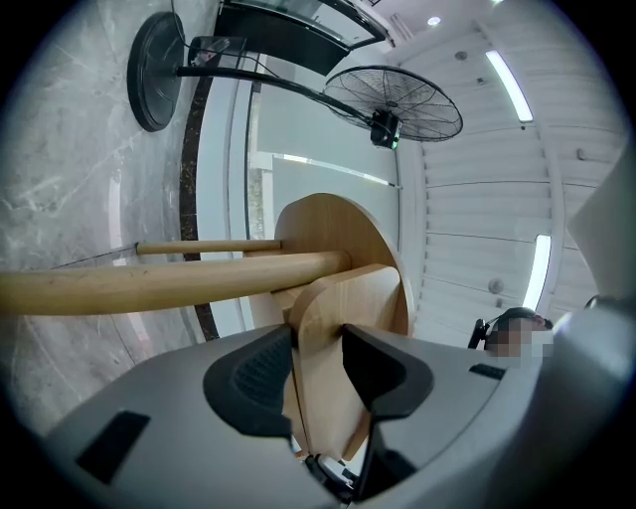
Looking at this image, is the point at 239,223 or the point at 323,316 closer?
the point at 323,316

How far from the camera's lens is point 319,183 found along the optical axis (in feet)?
4.614

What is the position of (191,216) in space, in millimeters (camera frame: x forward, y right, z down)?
(719, -750, -197)

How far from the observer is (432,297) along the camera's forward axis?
7.419 feet

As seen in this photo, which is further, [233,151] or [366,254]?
[233,151]

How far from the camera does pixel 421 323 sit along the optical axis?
243.7 centimetres

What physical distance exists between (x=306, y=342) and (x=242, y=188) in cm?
100.2

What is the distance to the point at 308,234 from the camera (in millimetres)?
308

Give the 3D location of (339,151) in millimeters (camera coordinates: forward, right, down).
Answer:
(1493, 228, -1091)

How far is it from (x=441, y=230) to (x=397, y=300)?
2737 millimetres

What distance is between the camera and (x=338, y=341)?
11.1cm

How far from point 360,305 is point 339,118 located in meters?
2.096

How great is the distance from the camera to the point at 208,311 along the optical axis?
0.800 meters

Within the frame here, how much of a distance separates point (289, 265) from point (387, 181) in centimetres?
239.5

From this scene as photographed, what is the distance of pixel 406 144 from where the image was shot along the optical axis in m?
2.005

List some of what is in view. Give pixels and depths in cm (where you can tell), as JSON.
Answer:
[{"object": "thin wooden board", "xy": [343, 319], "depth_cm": 11.1}, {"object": "round leg", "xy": [170, 281]}]

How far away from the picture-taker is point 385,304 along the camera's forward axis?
0.420 ft

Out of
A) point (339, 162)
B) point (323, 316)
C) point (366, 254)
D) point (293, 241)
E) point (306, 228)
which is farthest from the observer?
point (339, 162)
